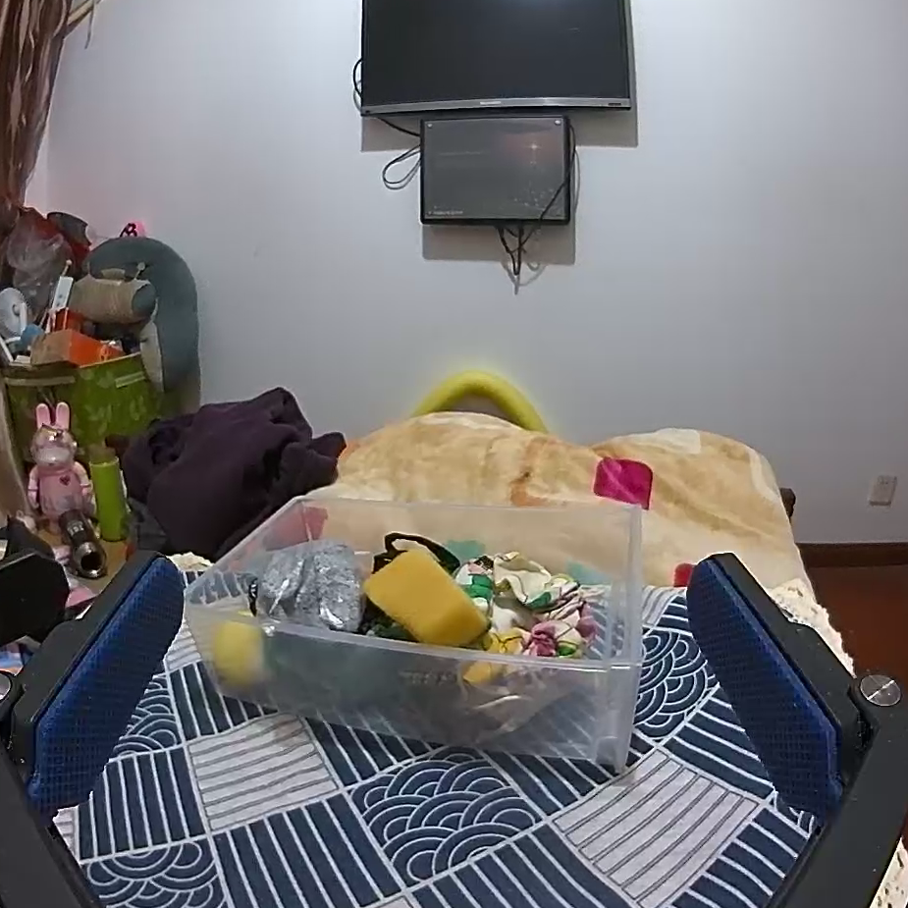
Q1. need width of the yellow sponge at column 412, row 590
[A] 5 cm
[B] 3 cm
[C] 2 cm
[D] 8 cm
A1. [B]

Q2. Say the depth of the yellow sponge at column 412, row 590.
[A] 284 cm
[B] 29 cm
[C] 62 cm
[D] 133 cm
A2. [B]

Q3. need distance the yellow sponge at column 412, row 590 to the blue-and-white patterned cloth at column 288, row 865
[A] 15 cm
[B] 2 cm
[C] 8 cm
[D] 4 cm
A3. [A]

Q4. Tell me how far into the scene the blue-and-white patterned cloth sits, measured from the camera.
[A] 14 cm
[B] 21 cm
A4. [B]

